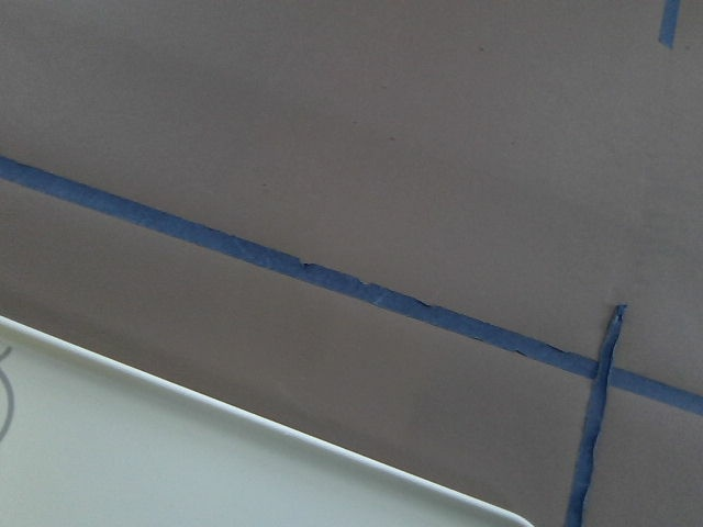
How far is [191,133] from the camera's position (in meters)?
0.25

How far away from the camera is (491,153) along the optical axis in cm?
27.8

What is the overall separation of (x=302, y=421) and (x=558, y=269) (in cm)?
15.4

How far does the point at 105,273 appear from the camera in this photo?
0.760ft

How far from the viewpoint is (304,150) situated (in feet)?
0.85

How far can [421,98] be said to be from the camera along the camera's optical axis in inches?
10.90

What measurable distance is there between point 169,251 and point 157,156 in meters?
0.05

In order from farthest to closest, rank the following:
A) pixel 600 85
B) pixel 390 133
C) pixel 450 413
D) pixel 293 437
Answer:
pixel 600 85
pixel 390 133
pixel 450 413
pixel 293 437

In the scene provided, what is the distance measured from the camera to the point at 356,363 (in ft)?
0.80

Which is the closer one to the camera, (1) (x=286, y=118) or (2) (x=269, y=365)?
(2) (x=269, y=365)

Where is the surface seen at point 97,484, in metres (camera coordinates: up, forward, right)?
(-0.092, 0.213, -0.107)

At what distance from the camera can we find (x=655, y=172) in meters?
0.29

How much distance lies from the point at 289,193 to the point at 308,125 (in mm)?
38

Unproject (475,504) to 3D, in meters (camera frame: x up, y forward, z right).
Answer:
(-0.108, 0.232, 0.056)

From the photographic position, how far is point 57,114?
9.51 inches

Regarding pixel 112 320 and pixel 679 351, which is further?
pixel 679 351

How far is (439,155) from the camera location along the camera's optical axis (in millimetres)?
272

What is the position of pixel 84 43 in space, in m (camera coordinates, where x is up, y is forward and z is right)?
(0.110, 0.250, -0.132)

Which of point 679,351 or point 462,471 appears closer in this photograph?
point 462,471

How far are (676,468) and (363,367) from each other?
0.17m

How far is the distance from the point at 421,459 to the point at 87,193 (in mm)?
199

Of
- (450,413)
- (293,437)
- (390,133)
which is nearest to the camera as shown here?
(293,437)

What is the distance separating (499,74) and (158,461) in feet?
0.86
